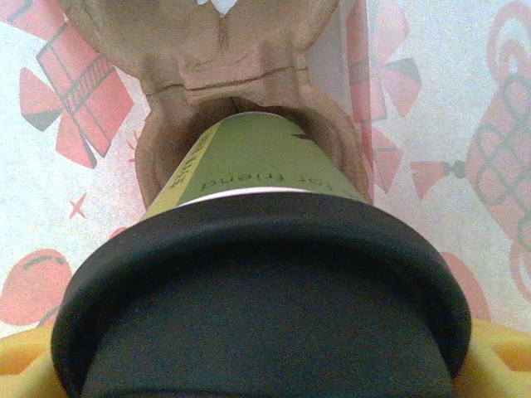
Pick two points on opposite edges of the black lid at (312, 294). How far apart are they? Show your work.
Physical size ≈ 8.0 cm
Endpoints: (65, 294), (463, 294)
Apparent size = 463 − 65 = 398 px
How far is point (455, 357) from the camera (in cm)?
7.7
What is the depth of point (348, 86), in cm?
17.5
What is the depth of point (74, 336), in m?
0.067
